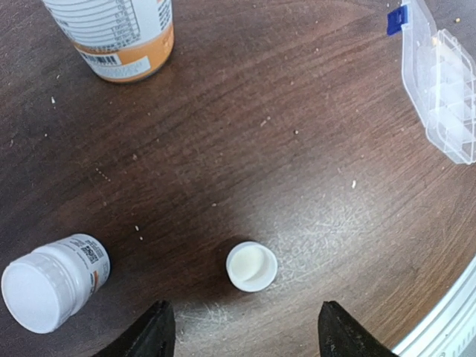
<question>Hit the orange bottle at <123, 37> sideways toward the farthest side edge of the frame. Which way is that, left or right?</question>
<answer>right</answer>
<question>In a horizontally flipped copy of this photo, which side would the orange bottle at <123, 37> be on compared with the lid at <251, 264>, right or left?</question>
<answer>right</answer>
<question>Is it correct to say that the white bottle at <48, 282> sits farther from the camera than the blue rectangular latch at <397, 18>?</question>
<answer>no</answer>
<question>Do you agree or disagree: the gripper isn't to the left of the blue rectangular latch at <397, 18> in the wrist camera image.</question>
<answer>disagree</answer>
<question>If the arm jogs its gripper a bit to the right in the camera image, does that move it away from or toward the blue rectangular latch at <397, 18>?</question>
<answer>toward</answer>
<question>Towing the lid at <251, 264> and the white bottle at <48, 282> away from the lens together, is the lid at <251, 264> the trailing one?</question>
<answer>no</answer>
